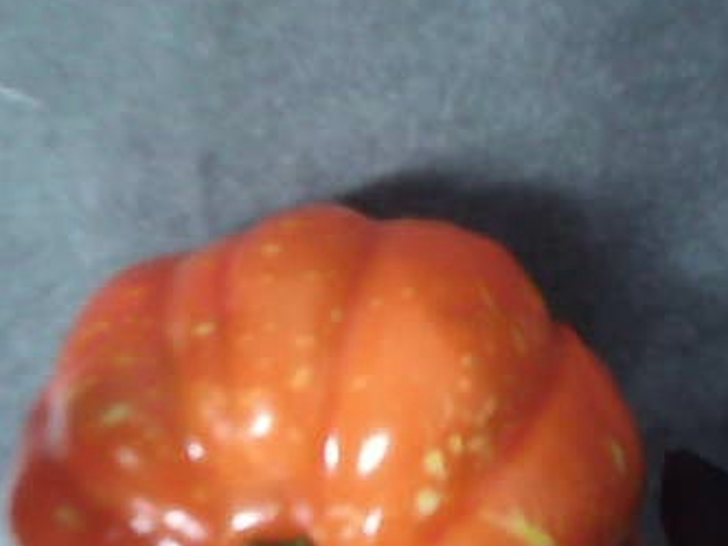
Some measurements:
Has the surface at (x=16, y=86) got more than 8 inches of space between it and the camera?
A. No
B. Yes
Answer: A
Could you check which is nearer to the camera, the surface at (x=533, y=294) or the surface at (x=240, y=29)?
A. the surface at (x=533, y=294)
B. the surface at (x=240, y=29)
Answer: A
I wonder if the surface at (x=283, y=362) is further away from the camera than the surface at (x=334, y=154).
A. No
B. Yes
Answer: A
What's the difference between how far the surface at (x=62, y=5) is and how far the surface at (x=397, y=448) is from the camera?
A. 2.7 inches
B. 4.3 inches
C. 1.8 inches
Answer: C
